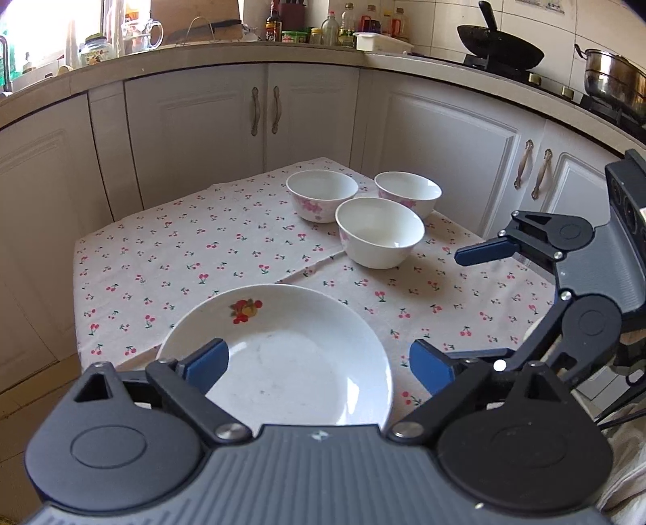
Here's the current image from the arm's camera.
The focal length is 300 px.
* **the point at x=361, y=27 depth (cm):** 93.7
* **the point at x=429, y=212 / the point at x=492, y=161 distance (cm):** 43.5
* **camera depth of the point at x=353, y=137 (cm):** 102.5
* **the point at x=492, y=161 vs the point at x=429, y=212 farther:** point at x=492, y=161
